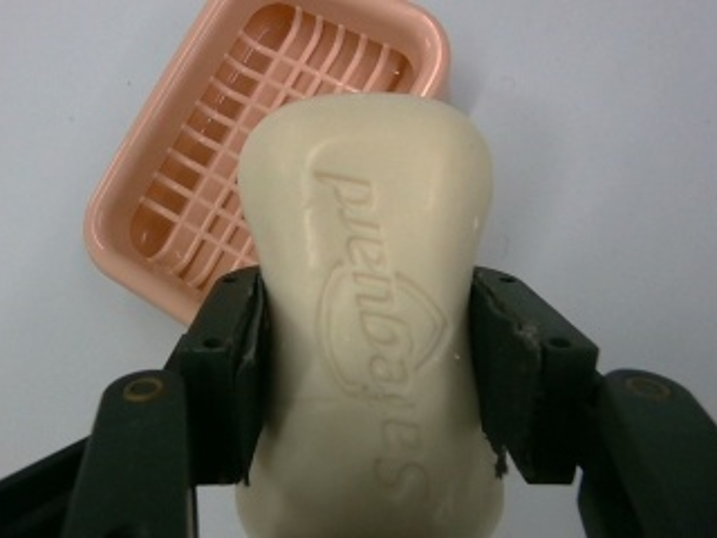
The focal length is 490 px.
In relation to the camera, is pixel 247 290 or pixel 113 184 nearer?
pixel 247 290

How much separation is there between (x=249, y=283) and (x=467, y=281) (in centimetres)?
4.0

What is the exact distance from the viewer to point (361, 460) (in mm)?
75

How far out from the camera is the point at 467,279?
0.09 m

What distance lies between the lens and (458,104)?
18.1 centimetres

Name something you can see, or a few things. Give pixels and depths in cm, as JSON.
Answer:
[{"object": "soap bar", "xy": [370, 312], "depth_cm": 7.9}, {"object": "pink soap dish", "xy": [187, 202], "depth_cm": 17.1}]

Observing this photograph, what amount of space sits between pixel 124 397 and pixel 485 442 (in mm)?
60

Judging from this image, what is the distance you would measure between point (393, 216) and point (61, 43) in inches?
8.15

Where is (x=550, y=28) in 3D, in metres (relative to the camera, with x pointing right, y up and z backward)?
(0.069, 0.088, -0.182)

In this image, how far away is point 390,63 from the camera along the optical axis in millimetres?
166

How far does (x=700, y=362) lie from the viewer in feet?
0.53

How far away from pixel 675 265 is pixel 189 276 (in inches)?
6.41

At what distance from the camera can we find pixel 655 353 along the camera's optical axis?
16.2 cm

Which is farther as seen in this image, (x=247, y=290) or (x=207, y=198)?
(x=207, y=198)

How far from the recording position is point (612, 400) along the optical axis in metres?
0.07

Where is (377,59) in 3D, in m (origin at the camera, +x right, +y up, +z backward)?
(0.006, 0.072, -0.167)

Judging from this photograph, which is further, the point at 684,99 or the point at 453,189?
the point at 684,99

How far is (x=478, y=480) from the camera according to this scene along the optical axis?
0.08 meters
